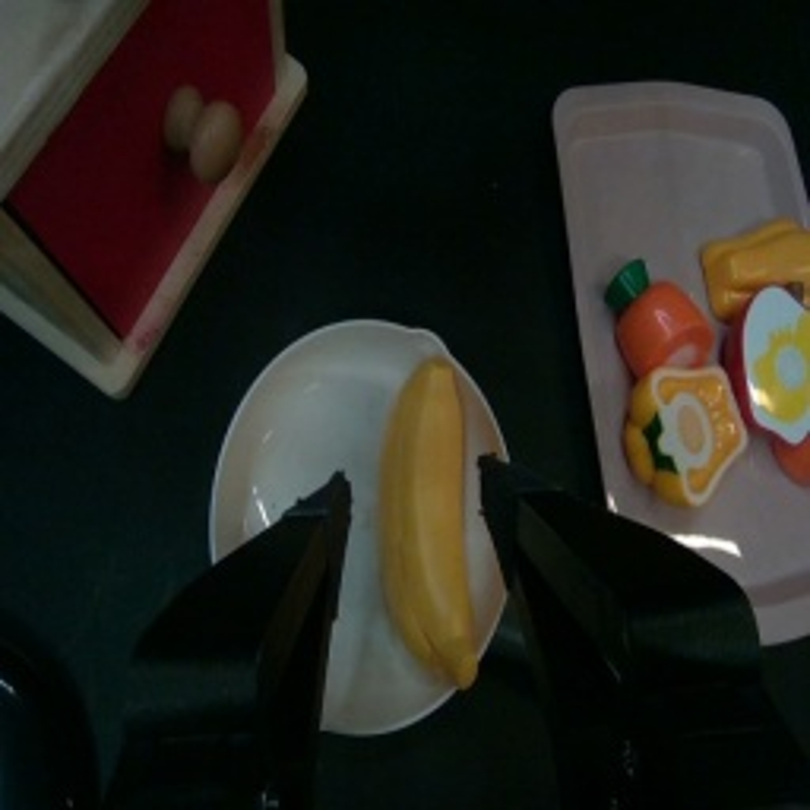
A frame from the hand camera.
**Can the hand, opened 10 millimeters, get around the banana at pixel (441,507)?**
no

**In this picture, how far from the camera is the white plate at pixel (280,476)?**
215 millimeters

